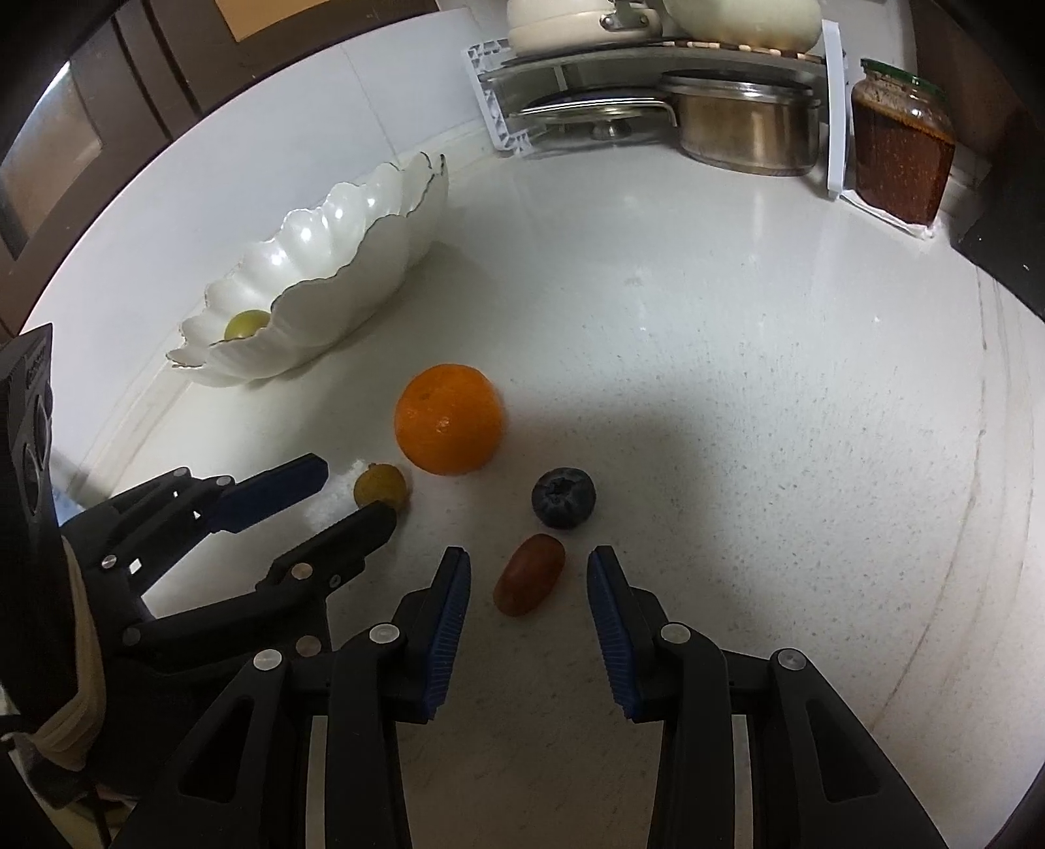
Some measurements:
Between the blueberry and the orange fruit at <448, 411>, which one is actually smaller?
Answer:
the blueberry
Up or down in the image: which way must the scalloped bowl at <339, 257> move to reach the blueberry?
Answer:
down
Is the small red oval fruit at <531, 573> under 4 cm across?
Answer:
yes
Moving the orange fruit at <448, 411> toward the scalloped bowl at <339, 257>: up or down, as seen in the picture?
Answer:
up
